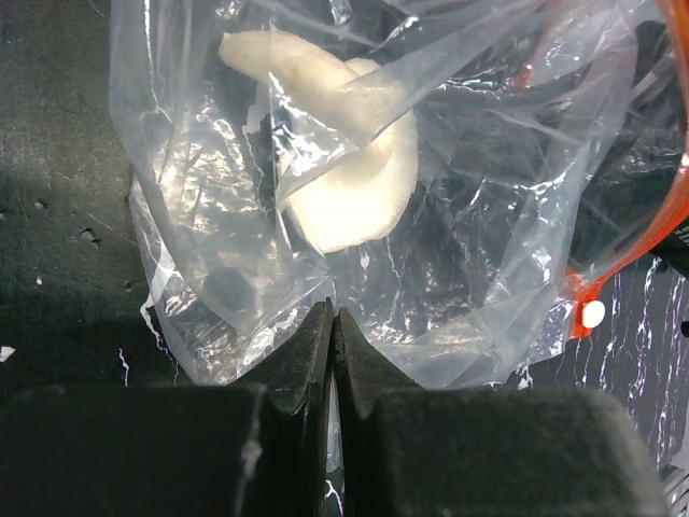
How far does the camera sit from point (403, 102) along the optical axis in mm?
192

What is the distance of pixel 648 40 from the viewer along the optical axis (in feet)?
0.65

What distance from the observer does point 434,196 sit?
0.720 ft

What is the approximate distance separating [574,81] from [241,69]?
0.16m

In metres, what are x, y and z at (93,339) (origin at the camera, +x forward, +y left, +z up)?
(0.134, 0.078, -0.025)

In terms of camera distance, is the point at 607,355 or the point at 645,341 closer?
the point at 607,355

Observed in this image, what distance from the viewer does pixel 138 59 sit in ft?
0.45

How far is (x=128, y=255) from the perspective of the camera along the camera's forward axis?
13.8cm

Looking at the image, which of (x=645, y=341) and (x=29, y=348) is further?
(x=645, y=341)

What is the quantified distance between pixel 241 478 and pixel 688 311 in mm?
723

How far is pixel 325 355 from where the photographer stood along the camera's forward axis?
4.09 inches

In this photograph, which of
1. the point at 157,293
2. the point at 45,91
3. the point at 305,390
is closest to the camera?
the point at 305,390

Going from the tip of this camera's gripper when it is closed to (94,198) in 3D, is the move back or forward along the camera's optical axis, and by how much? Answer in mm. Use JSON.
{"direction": "back", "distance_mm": 19}

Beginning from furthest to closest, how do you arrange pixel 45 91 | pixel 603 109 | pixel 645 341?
pixel 645 341
pixel 603 109
pixel 45 91

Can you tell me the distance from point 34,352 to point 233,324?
64 mm

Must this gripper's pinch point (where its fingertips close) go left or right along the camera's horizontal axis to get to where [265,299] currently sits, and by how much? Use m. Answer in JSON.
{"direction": "left", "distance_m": 0.027}

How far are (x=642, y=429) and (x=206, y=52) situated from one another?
61.0 cm

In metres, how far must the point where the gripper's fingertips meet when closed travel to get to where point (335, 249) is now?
0.05

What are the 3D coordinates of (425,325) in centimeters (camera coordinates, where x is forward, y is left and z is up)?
(22.4, -4.7, -3.4)

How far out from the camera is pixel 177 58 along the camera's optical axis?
144mm

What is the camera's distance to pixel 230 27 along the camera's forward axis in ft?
0.49

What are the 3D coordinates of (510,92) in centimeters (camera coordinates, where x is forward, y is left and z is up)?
(20.7, -8.6, 8.4)

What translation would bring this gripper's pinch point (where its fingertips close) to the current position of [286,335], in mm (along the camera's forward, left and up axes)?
(30, 19, -12)

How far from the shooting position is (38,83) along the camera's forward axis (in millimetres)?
119

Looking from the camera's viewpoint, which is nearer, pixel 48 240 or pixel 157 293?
pixel 48 240

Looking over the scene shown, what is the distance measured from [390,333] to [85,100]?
6.34 inches
